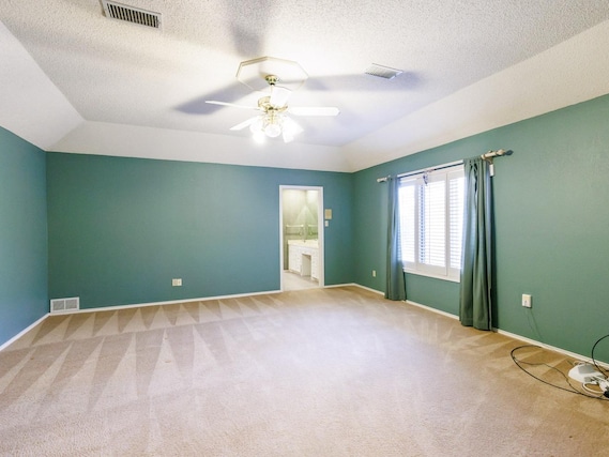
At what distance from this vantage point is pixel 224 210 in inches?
214

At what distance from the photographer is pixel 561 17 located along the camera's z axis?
2095mm

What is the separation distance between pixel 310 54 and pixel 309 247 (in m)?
4.78

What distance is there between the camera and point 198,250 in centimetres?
527

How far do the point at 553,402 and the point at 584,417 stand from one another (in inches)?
7.2

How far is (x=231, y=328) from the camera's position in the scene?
389cm

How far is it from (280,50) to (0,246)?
3.62 metres

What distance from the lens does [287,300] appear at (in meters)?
5.26

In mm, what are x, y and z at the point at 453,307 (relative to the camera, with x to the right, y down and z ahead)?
(2063, 1098, 4186)

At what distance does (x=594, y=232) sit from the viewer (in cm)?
276

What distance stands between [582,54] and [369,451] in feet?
10.9

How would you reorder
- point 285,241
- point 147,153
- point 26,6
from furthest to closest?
1. point 285,241
2. point 147,153
3. point 26,6

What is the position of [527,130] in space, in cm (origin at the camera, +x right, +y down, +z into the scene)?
(241, -107, 326)

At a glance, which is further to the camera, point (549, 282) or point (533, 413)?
point (549, 282)

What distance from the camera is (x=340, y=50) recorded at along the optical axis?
98.9 inches

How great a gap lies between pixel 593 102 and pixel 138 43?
3.99 metres

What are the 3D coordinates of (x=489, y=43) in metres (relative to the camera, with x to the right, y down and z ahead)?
(1.47, -1.47, 2.40)

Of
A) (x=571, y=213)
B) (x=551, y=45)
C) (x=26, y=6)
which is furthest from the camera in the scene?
(x=571, y=213)

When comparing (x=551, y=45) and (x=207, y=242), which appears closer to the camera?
(x=551, y=45)

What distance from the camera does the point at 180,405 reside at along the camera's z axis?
7.36ft

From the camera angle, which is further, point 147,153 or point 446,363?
point 147,153

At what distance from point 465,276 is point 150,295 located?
472 cm

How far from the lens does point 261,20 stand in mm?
2139
